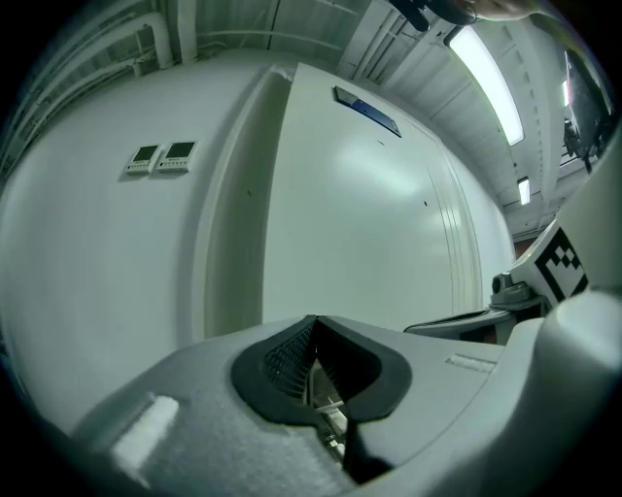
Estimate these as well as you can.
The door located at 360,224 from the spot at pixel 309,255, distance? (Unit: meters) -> 0.102 meters
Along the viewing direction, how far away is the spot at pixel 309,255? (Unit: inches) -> 7.6 inches
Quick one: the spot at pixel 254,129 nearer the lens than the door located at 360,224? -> no
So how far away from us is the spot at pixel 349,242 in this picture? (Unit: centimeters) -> 21.7 centimeters
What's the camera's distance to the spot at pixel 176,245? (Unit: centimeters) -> 19.4 centimeters
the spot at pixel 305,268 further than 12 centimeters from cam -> yes
